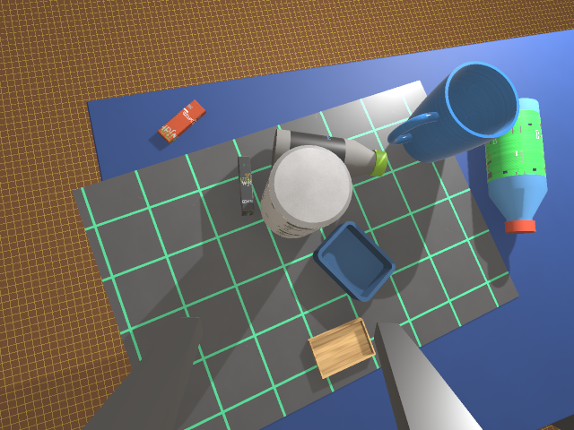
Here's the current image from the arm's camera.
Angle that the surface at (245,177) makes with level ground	1°
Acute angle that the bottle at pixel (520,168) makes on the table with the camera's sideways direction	88°
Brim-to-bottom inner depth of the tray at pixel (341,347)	8mm
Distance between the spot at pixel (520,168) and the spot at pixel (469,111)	89mm
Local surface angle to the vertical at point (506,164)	30°
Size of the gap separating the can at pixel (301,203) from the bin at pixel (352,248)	18mm
